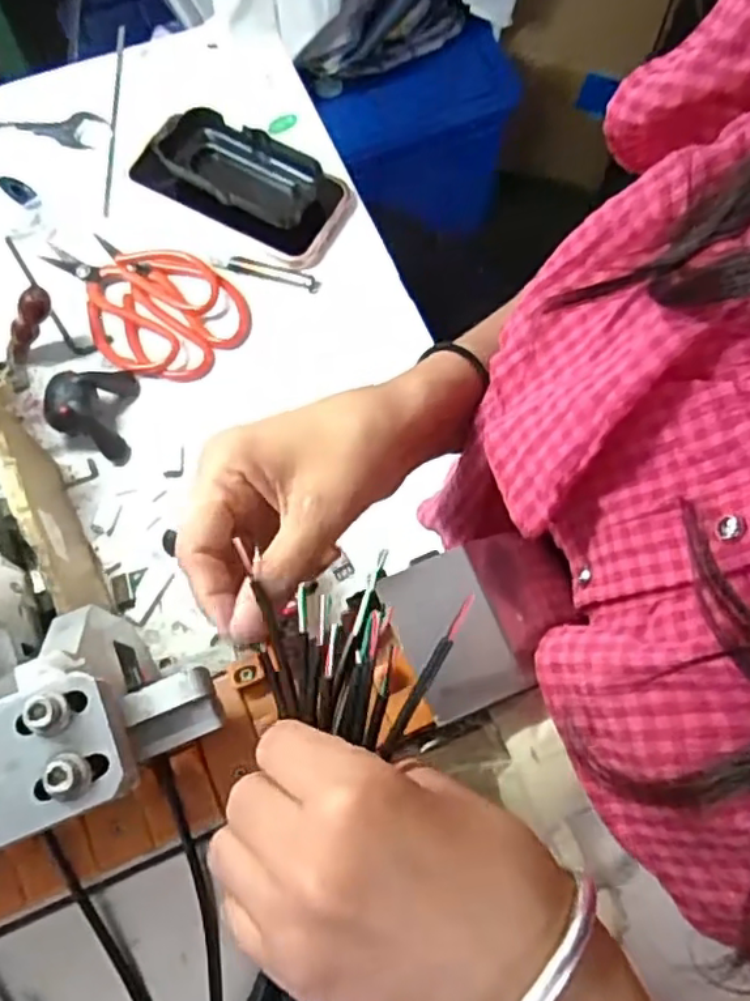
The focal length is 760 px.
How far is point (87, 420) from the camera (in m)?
0.444
